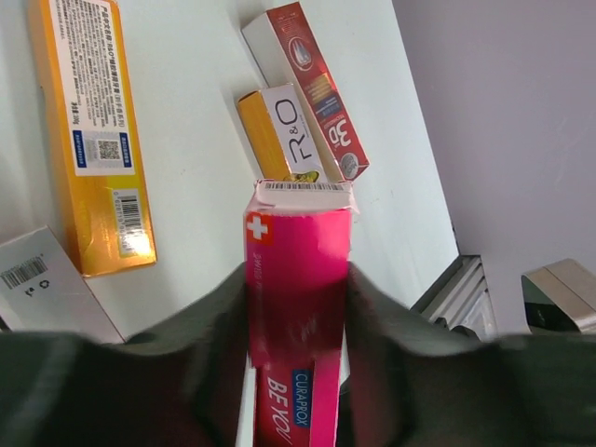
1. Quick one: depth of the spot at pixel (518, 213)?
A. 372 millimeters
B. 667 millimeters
B. 667 millimeters
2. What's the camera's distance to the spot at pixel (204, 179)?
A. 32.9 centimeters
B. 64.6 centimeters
A. 32.9 centimeters
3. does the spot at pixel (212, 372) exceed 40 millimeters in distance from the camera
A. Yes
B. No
A. Yes
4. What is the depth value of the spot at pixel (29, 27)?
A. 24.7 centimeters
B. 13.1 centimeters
A. 24.7 centimeters
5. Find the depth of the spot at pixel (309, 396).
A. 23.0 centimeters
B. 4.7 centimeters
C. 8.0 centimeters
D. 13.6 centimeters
D. 13.6 centimeters
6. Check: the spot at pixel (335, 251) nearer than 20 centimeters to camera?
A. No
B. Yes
B. Yes
